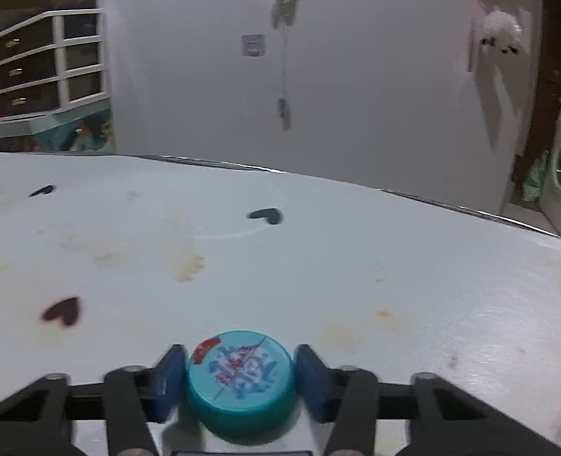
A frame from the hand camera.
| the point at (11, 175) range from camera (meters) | 0.393 |
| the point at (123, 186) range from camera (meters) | 0.345 |
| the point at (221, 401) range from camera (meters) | 0.128 |
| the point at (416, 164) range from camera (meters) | 0.829 |
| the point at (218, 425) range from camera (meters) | 0.129 |
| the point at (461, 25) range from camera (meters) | 0.636 |
